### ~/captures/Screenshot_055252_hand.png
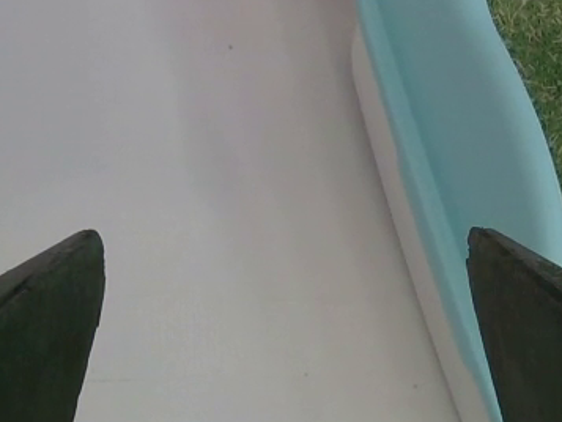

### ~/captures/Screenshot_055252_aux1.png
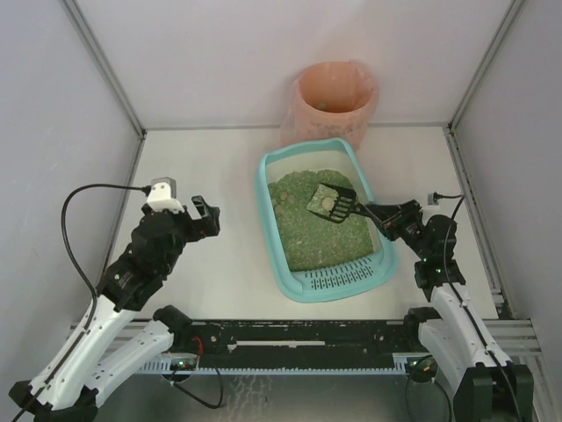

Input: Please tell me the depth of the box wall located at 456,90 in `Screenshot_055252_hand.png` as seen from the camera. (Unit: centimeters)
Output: 32.2 centimetres
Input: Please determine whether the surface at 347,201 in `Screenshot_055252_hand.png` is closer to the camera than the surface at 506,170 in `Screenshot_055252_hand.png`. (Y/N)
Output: N
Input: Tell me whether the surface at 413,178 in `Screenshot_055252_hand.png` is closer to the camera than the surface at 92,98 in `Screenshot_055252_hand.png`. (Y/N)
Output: Y
